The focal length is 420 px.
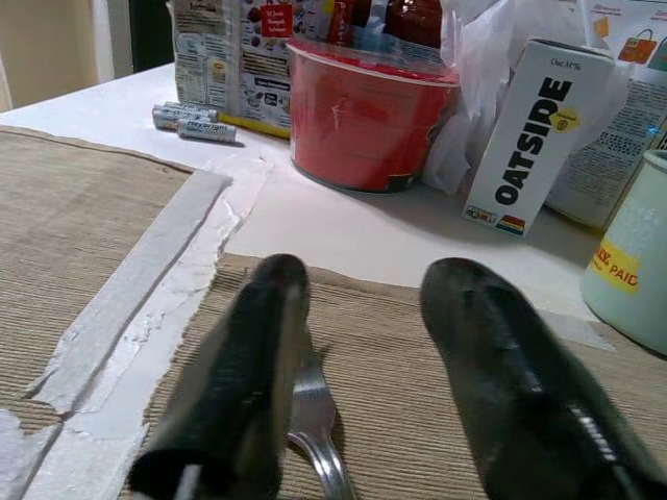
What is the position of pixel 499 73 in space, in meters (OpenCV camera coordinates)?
(0.101, -0.104, 0.251)

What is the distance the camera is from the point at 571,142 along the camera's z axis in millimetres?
249

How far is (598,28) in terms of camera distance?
29.5 cm

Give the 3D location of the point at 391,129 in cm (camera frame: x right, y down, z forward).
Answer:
(4.0, -7.9, 28.6)

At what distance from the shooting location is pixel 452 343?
8.6 cm

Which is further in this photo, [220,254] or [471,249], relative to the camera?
[471,249]

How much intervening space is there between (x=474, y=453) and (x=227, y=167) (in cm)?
27.3

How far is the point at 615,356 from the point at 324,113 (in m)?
0.222

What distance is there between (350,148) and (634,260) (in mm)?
180

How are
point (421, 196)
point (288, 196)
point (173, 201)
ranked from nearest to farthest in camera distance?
point (173, 201) < point (288, 196) < point (421, 196)

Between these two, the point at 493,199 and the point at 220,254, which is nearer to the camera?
the point at 220,254

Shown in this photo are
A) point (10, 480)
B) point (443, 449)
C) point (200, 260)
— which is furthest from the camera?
point (200, 260)

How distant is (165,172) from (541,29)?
0.247 metres

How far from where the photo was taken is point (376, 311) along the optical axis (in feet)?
0.630

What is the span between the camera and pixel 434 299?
98 millimetres

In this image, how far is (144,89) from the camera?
0.436 meters

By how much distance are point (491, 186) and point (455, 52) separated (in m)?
0.094

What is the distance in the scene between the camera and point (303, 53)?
27.7 cm

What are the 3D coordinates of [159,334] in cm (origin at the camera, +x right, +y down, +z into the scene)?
(-6.6, 3.4, 15.8)

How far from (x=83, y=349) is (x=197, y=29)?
12.48 inches

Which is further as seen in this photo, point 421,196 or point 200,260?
point 421,196

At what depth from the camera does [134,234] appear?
8.20 inches

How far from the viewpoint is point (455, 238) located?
10.84 inches
